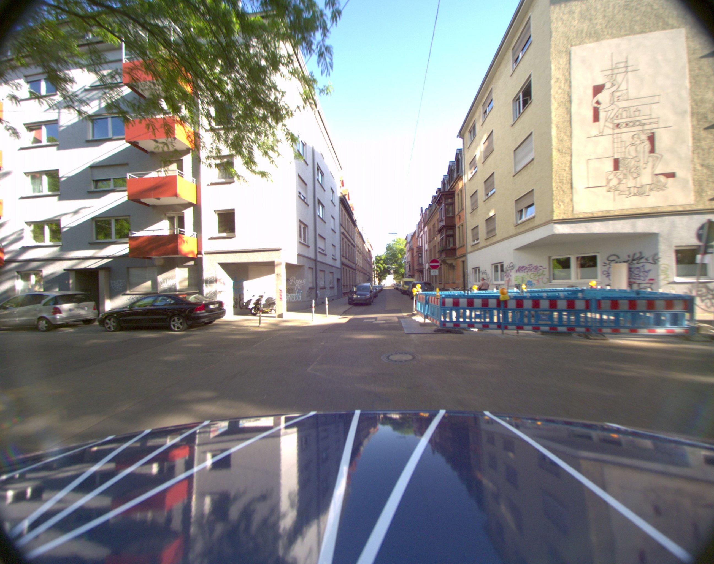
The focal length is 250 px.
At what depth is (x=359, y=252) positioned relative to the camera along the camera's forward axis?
47.4 meters

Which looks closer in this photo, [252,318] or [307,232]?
[252,318]

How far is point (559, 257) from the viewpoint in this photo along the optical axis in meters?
12.1

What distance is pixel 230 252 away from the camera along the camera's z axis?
1247 cm

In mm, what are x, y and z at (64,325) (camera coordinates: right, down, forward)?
(-12042, 1644, 10276)

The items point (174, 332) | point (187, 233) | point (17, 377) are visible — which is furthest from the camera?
point (187, 233)

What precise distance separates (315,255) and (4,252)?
679 inches

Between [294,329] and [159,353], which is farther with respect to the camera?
[294,329]

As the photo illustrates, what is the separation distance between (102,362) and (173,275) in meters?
7.60

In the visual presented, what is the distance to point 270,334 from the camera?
9.44m

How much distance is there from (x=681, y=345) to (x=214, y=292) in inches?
652

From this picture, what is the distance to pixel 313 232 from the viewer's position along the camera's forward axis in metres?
17.7

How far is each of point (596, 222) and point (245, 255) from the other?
15.3m

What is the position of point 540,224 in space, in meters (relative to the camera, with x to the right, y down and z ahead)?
(8.27, -2.75, 11.42)

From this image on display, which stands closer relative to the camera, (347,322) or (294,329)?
(294,329)

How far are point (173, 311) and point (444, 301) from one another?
1074 centimetres

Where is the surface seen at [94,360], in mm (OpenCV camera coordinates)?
(-6965, 1993, 6619)

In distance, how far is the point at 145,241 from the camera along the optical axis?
38.6 feet

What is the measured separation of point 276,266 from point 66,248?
1123 cm

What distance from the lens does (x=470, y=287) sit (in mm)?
21557

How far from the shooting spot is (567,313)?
6570mm

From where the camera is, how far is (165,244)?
11.7 m

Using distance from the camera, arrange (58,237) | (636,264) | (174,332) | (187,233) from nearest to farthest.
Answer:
(174,332)
(636,264)
(187,233)
(58,237)
